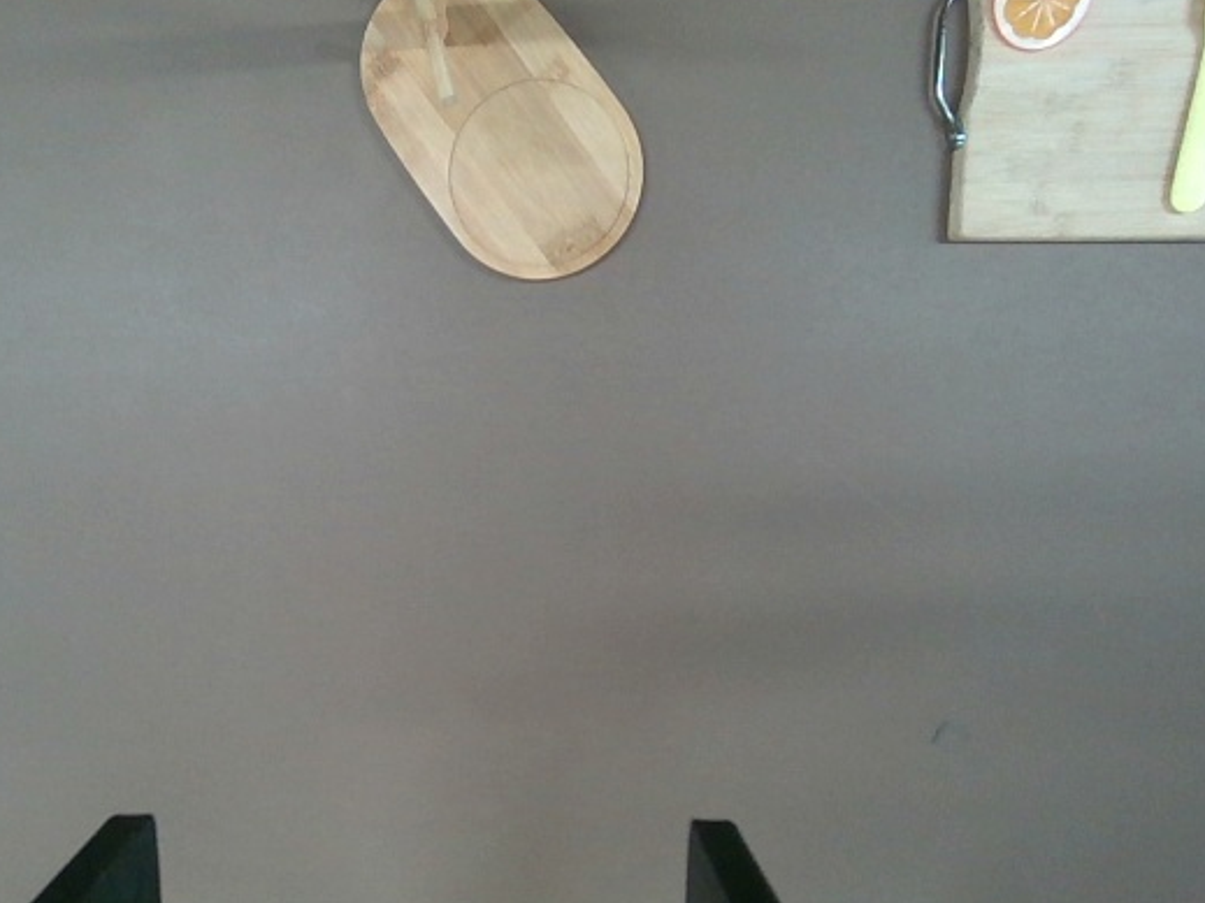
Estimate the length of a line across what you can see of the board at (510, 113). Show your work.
True size ≈ 13.7 cm
Edges: (415, 184), (584, 58)
Apparent size = sqrt((584 - 415)^2 + (184 - 58)^2) = 211 px
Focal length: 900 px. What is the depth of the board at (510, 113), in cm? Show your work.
Distance = focal length * true size / apparent size = 900 * 13.7 / 211 = 58.4 cm
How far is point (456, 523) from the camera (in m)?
0.645
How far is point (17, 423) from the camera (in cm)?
63.9
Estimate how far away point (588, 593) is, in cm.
65.2
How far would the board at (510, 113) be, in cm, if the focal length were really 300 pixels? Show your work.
Distance = focal length * true size / apparent size = 300 * 13.7 / 211 = 19.5 cm
